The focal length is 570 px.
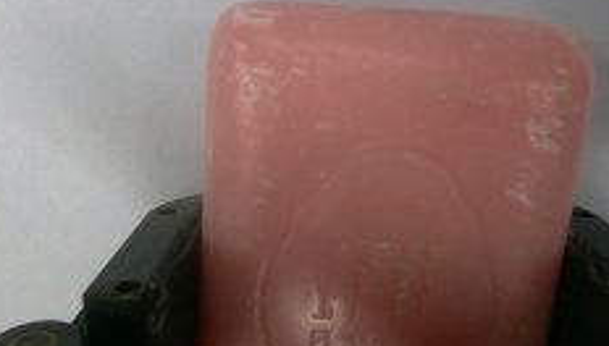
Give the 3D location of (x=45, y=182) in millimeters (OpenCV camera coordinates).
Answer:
(-50, 2, 110)

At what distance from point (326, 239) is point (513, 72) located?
0.029 meters

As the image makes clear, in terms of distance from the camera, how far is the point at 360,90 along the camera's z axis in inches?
2.59

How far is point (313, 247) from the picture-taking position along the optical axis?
68 millimetres

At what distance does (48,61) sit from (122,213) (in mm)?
31

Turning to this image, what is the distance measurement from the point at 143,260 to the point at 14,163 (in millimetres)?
55

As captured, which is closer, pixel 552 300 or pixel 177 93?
pixel 552 300

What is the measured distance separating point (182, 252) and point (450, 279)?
3.4cm

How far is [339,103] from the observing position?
0.066m

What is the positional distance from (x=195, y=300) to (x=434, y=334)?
32mm

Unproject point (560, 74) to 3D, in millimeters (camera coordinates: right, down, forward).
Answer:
(29, -11, 65)

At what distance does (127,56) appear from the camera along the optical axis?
0.105 m

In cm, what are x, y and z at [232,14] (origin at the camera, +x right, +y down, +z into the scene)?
(-0.8, -1.8, 6.8)

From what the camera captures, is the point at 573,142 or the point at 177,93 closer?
the point at 573,142

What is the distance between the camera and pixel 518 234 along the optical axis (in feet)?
0.221

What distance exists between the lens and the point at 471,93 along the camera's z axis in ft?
0.214

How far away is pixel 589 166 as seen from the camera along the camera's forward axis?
104mm

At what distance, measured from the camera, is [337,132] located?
66mm

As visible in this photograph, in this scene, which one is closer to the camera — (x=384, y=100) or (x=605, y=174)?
(x=384, y=100)

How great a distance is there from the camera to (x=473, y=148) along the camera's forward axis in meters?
0.066
